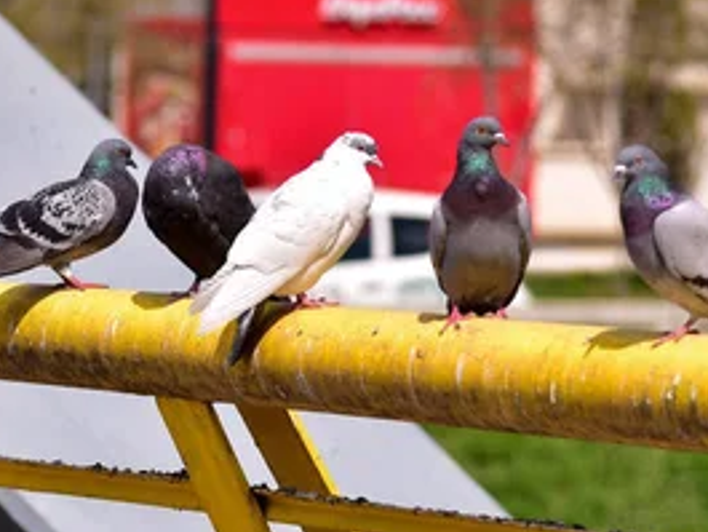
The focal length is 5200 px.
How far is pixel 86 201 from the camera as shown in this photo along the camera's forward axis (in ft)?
21.9

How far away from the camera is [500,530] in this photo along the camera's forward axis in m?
5.07

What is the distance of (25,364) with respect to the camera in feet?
18.4

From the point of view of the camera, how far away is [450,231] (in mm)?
6204

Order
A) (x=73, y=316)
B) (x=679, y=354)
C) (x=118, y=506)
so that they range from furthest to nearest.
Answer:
(x=118, y=506) → (x=73, y=316) → (x=679, y=354)

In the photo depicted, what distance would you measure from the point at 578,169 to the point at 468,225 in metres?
53.5

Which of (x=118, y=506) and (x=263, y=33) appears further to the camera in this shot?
(x=263, y=33)

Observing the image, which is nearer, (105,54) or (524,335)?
(524,335)

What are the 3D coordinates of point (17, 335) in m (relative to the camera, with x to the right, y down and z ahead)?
(-0.36, 0.07, 5.59)

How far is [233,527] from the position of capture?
540 centimetres

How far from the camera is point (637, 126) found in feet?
184

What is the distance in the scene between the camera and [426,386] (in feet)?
16.0

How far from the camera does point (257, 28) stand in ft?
186

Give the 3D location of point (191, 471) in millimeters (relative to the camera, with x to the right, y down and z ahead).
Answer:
(-171, 215, 5452)

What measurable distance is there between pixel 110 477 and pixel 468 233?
0.61 meters

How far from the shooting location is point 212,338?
5.24m

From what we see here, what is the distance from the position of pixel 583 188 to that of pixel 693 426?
55.4 meters

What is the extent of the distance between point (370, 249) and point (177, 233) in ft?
100

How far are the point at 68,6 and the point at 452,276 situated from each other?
168 feet

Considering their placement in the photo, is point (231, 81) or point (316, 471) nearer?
point (316, 471)

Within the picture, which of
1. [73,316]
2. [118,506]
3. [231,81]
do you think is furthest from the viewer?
[231,81]

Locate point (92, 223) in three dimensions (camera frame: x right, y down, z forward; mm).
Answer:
(-333, -54, 6619)

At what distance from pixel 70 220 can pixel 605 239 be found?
53681 mm
